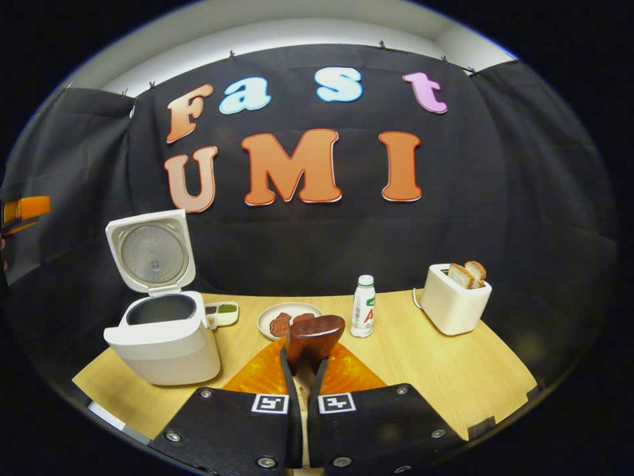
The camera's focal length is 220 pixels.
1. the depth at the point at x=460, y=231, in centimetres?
The estimated depth of the point at x=460, y=231 from the camera is 75.6cm.
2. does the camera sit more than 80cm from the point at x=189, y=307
no
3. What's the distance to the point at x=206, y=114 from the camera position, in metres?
The camera is separated from the point at x=206, y=114 by 0.689m.
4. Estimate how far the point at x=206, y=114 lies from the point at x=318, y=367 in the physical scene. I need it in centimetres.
The actual distance between the point at x=318, y=367 and the point at x=206, y=114 is close to 103.9cm.
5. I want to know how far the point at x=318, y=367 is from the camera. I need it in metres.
From the viewpoint of this photo, the point at x=318, y=367 is 0.100m away.
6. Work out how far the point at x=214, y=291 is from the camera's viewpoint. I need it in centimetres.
The point at x=214, y=291 sits 88.7cm from the camera.
